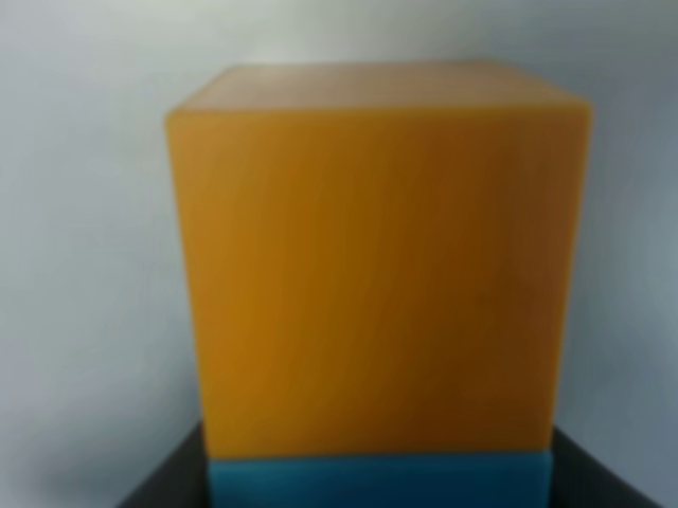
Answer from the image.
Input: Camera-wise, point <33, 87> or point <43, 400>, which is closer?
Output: Point <33, 87>
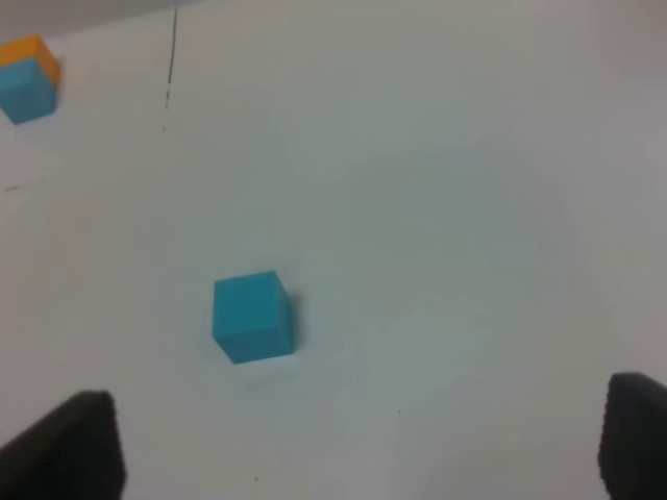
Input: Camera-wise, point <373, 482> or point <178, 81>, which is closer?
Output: Point <373, 482>
